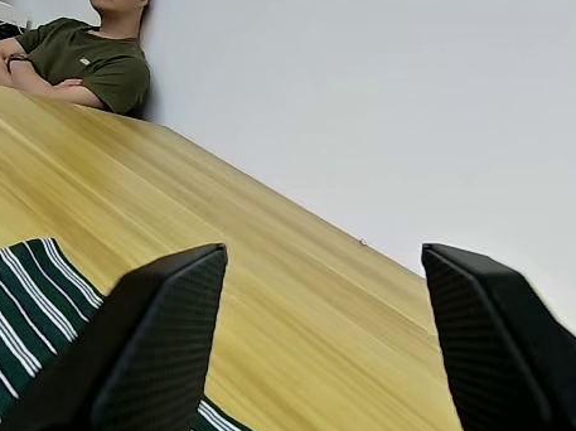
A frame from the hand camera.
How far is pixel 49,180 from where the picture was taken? 527 millimetres.
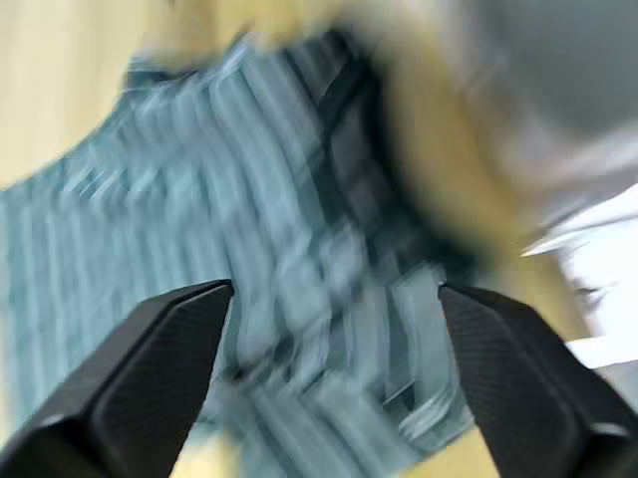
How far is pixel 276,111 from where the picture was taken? 240 millimetres.
